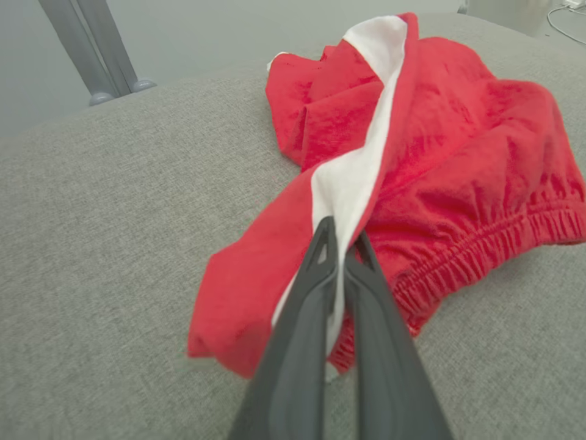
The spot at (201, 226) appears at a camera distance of 164 mm.
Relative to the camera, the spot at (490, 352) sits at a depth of 122 mm.
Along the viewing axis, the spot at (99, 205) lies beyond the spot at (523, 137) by 68 mm.
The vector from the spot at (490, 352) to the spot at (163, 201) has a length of 182 mm.
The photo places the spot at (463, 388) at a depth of 114 mm.
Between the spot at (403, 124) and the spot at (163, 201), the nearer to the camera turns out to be the spot at (403, 124).
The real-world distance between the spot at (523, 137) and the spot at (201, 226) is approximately 156 mm.
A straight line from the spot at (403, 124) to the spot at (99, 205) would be 165 mm long.
